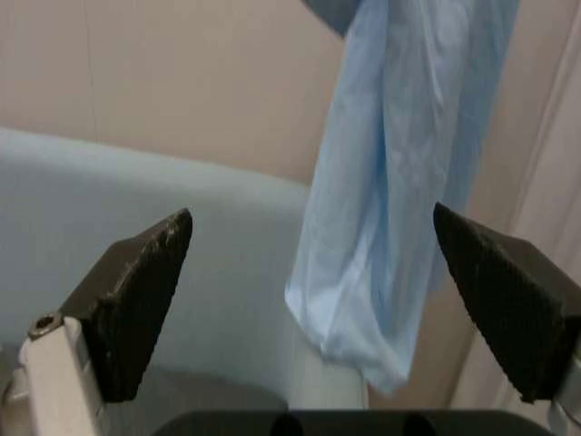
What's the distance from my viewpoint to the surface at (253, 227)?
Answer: 64.8 centimetres from the camera.
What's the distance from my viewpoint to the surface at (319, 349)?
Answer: 41.0 centimetres from the camera.
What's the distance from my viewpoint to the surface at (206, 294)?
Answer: 69.8 centimetres from the camera.
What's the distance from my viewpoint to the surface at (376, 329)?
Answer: 38.3 centimetres from the camera.
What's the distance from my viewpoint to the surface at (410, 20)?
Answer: 28.0 centimetres from the camera.
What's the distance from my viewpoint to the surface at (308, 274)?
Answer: 41.1 centimetres from the camera.
